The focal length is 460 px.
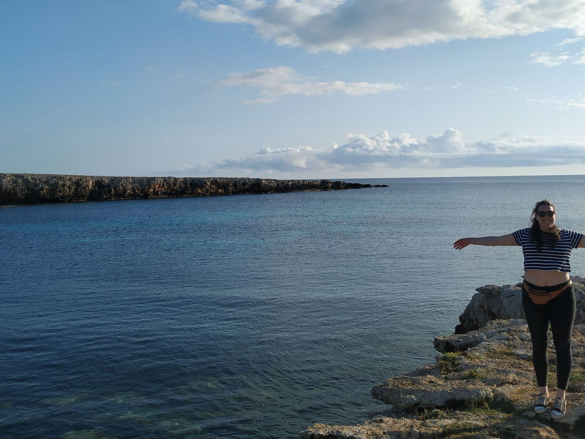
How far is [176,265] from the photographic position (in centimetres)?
2803

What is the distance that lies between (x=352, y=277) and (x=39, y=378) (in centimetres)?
1470

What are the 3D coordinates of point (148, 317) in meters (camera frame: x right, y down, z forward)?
(-5.42, 3.70, 17.42)

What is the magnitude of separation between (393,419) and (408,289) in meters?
13.4

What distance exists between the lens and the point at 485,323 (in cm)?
1371

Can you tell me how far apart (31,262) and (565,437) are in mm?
32049

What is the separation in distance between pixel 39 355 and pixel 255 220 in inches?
1709

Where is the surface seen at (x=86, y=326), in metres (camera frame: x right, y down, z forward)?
(-7.34, 3.83, 16.61)

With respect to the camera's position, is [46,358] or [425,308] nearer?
[46,358]

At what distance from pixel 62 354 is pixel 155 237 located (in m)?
28.9

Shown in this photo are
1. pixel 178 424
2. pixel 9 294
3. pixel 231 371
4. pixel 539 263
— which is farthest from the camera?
pixel 9 294

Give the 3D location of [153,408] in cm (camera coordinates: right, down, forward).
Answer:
(-318, 432, 1060)

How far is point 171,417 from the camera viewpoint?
10.2m

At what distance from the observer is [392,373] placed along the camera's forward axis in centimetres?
1185

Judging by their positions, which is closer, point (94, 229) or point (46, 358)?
point (46, 358)

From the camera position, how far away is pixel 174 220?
59123 mm

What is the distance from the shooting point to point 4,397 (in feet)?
37.5

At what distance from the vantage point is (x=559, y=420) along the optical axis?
6309mm

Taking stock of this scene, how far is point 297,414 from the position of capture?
9.94 metres

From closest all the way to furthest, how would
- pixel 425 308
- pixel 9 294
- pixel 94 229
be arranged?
pixel 425 308
pixel 9 294
pixel 94 229

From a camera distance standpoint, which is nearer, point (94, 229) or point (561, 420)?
point (561, 420)

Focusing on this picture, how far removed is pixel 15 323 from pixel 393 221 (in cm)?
4155

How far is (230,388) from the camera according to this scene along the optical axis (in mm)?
11441
